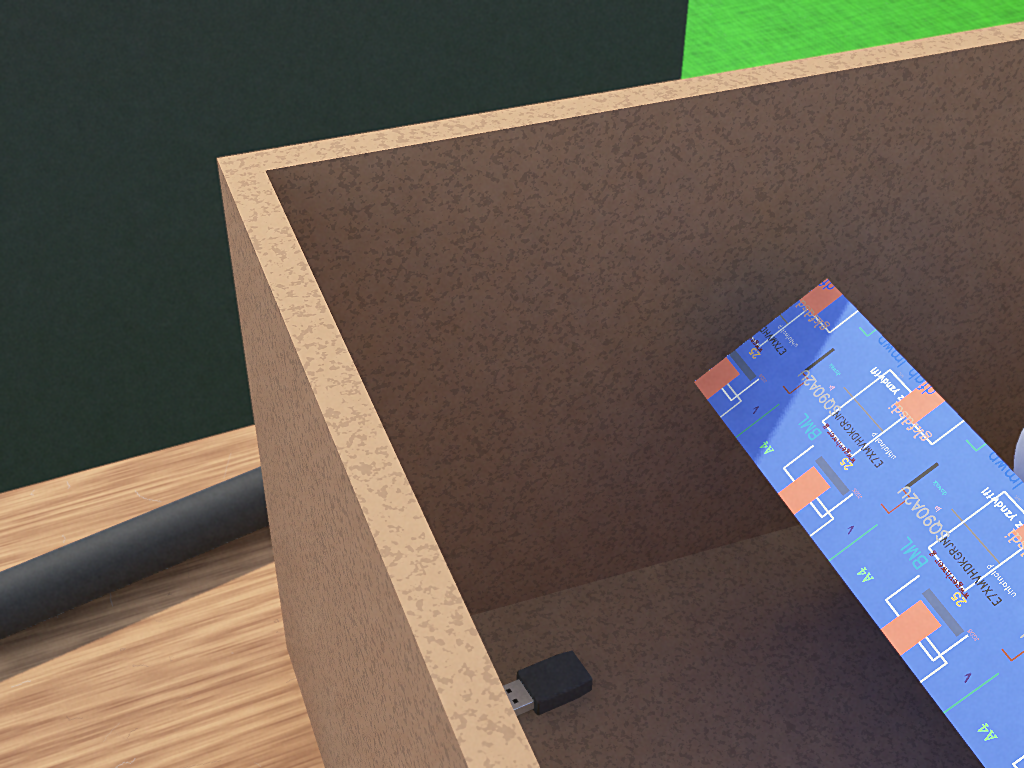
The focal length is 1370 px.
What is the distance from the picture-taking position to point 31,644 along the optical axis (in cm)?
54.3

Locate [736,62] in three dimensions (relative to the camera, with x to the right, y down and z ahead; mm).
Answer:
(386, -553, 2364)

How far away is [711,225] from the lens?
1.554ft

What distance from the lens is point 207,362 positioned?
1061 mm

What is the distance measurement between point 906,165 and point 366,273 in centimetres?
19.9

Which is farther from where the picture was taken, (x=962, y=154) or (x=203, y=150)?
(x=203, y=150)

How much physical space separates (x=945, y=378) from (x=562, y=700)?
20.8 cm

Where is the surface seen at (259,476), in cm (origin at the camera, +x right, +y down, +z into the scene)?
(-10.7, 3.9, 58.3)

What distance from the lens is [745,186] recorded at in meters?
0.468

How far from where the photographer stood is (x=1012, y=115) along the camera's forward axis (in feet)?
1.618

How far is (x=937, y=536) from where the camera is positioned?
386 millimetres

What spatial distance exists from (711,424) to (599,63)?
0.577 meters

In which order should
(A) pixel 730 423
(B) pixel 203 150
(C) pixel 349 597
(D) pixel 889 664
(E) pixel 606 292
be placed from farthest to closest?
(B) pixel 203 150
(D) pixel 889 664
(E) pixel 606 292
(A) pixel 730 423
(C) pixel 349 597

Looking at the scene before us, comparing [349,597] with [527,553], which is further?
[527,553]

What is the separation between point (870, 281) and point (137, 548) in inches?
12.08

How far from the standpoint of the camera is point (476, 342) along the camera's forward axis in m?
0.468

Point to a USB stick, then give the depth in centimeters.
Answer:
(549, 684), 51.6 centimeters

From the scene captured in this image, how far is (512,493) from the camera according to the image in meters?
0.519
